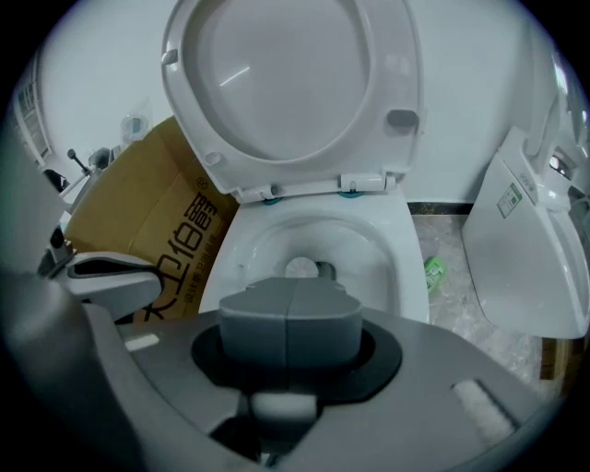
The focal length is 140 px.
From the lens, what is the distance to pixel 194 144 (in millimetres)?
193

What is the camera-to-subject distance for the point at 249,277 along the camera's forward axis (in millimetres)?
299

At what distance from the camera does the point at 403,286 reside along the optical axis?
0.477 feet

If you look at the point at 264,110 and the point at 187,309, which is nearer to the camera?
the point at 264,110

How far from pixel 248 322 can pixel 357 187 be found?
230 mm

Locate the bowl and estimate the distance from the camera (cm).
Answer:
(374, 246), 24.3 cm

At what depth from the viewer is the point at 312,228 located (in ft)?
1.029

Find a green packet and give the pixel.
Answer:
(433, 272)

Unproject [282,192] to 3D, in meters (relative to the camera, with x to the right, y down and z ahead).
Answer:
(-0.031, -0.082, 0.273)

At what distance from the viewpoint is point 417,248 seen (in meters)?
0.162

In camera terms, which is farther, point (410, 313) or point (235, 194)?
point (235, 194)

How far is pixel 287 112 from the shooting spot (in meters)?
0.156

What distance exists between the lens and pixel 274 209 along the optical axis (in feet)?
0.947

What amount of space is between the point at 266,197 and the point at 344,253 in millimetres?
213

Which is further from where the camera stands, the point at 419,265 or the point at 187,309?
the point at 187,309

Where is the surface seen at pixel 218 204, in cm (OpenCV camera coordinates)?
(-23.6, -8.5, 37.3)

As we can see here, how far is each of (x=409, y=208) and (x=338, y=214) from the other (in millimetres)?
561

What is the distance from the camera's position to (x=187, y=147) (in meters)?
0.260

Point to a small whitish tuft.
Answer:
(300, 268)

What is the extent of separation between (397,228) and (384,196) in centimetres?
6.6
